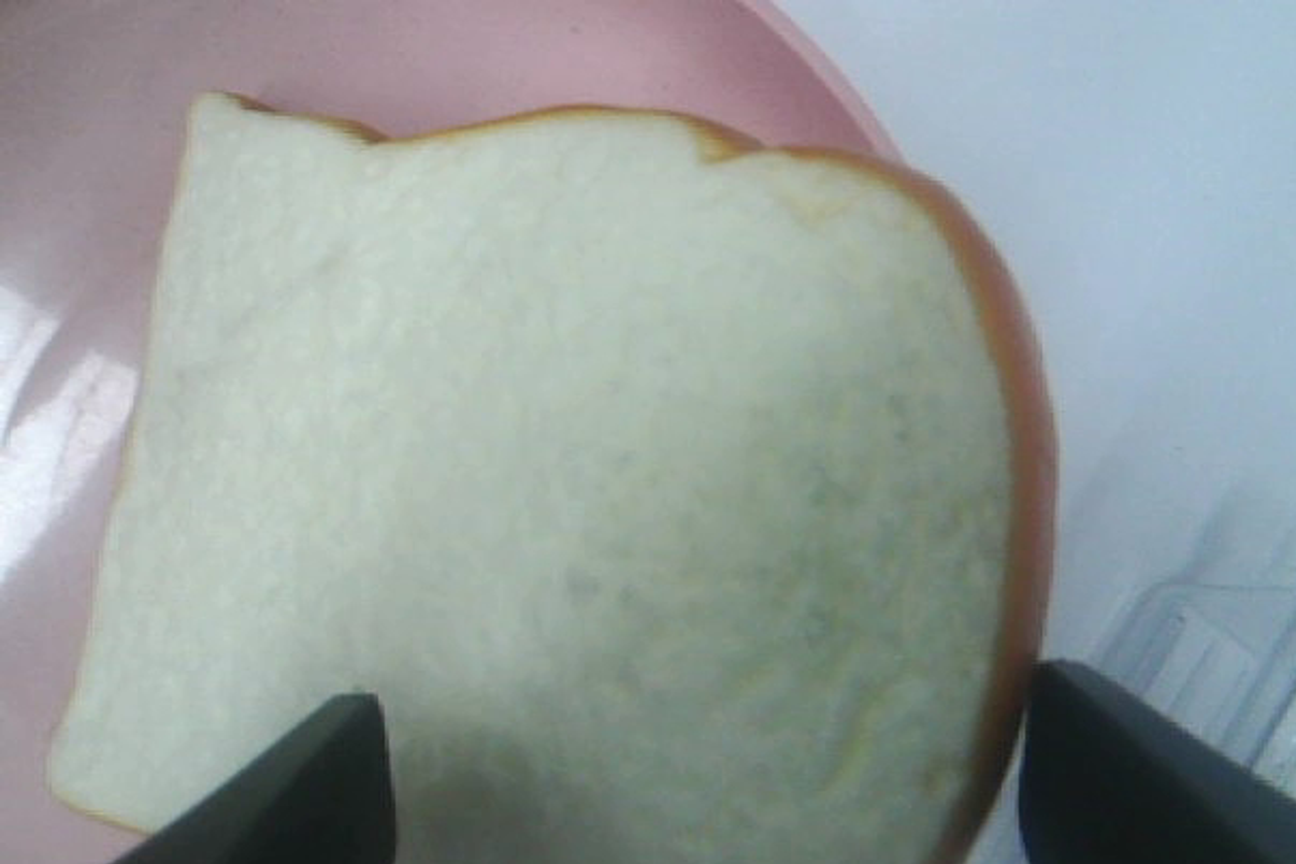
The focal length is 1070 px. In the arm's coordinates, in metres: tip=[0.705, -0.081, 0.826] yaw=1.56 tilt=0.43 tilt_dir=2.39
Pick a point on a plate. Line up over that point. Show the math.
Plate: at (102, 80)
Spot straight below the gripper: (560, 635)
Gap right in the picture ≈ -0.069 m
Gap up in the picture ≈ 0.087 m
Picture right, in the arm's axes = (cos(yaw), sin(yaw)) = (cos(1.56), sin(1.56)) = (0.011, 1.000)
Picture up, in the arm's axes = (-sin(yaw), cos(yaw)) = (-1.000, 0.011)
Move = gap right · picture right + gap up · picture up = -0.069 · (0.011, 1.000) + 0.087 · (-1.000, 0.011) = (-0.088, -0.068) m
Target = tip + move = (0.705, -0.081) + (-0.088, -0.068) = (0.617, -0.149) m
Length of the move = √((-0.088)² + (-0.068)²) = 0.111 m
Already lined up (within 0.02 m)? 0.111 ≥ 0.02, so no
